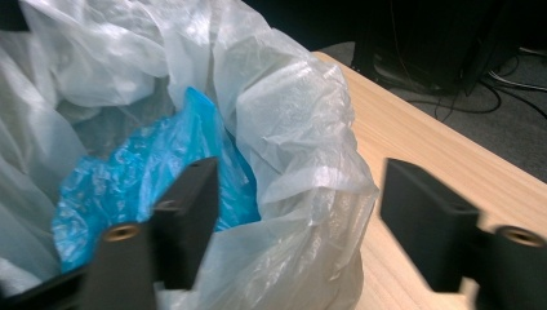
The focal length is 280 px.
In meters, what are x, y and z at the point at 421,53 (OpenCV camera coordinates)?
(0.740, -0.505, 1.392)

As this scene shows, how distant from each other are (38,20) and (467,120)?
165.7 cm

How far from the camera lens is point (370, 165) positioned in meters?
0.37

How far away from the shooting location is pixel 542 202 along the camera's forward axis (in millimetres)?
320

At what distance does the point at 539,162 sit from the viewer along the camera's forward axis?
1200 mm

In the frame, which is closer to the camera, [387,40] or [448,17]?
[448,17]

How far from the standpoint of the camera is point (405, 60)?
1467 millimetres

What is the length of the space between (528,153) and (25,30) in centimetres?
167.1

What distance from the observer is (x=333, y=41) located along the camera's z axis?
157.2cm

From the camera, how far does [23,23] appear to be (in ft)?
0.52

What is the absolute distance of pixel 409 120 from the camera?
42.3 centimetres

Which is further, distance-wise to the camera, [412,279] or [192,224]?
[412,279]

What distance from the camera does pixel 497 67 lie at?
5.203ft

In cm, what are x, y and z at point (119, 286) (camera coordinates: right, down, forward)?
(-2.7, 2.3, 4.8)

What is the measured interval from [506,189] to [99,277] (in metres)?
0.42

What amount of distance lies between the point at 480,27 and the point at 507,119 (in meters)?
0.51

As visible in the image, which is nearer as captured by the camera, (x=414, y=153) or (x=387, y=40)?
(x=414, y=153)
